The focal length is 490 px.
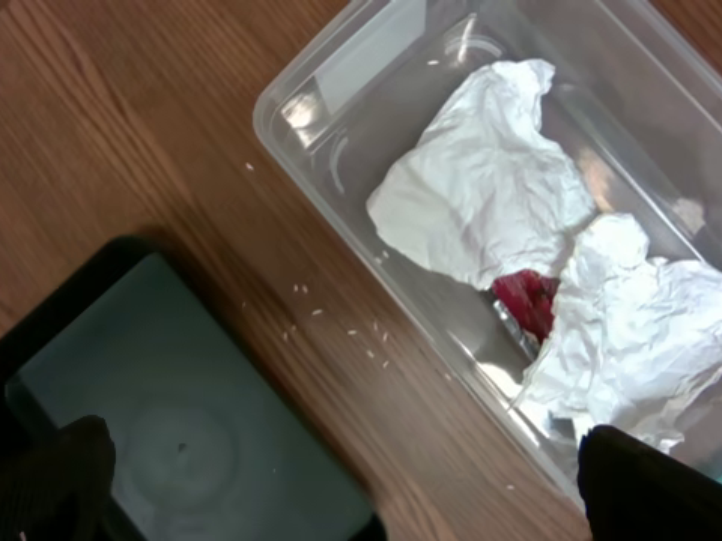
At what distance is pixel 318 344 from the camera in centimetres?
34.9

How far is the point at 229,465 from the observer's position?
0.348 metres

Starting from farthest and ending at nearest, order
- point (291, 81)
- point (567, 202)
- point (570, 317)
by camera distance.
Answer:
point (567, 202), point (570, 317), point (291, 81)

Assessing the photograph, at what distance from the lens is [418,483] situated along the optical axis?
0.344 metres

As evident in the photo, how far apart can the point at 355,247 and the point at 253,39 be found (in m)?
0.172

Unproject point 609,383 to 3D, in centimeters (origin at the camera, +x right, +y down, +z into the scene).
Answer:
(16.4, 7.5, 32.3)

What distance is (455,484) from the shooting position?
0.343 metres

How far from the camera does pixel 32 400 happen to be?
35.4 centimetres

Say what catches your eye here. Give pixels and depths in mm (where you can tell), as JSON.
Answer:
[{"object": "red-and-white sachet wrapper", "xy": [525, 298], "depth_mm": 309}, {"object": "clear tub", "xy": [348, 68]}]

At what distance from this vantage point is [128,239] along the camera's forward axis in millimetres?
340

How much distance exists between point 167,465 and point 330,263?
7.42 inches

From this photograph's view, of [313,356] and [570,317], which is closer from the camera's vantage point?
[570,317]

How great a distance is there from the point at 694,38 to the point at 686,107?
12.1 cm

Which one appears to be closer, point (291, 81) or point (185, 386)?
point (291, 81)

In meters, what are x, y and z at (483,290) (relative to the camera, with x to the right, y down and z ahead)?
(0.085, 0.014, 0.342)

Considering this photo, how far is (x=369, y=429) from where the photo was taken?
1.136 feet

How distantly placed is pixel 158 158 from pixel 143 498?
0.250 metres

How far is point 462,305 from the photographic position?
1.126 ft
